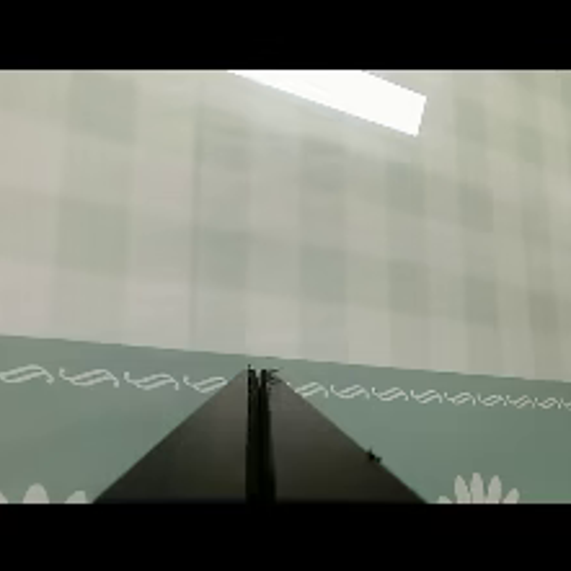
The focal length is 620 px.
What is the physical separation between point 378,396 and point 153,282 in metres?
0.176

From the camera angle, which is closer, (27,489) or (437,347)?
(27,489)

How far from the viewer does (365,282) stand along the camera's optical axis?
1.451 ft

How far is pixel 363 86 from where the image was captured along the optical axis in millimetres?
477

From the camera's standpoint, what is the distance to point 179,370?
35.2cm

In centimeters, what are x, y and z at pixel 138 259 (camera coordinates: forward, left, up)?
(35.2, 8.4, 1.5)

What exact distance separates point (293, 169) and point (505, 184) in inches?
8.90

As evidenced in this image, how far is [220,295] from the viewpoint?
0.376 metres

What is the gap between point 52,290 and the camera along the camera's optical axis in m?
0.322

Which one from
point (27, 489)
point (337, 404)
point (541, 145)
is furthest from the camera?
point (541, 145)

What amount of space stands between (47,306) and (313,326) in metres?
0.170

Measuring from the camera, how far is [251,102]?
0.417m

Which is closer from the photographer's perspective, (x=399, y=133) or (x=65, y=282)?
(x=65, y=282)

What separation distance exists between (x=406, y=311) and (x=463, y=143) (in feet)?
0.549

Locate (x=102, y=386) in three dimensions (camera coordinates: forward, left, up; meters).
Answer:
(0.326, 0.097, -0.054)

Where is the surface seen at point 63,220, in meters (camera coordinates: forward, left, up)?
(0.332, 0.120, 0.035)

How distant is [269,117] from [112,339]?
0.188m

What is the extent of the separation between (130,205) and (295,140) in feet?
0.441

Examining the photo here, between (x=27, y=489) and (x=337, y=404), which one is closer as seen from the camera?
(x=27, y=489)

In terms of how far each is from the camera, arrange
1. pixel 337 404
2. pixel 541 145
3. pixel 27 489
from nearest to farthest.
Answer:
pixel 27 489, pixel 337 404, pixel 541 145

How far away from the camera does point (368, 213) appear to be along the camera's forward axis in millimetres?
456

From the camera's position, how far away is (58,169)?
33.6cm

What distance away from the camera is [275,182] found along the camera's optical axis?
416mm
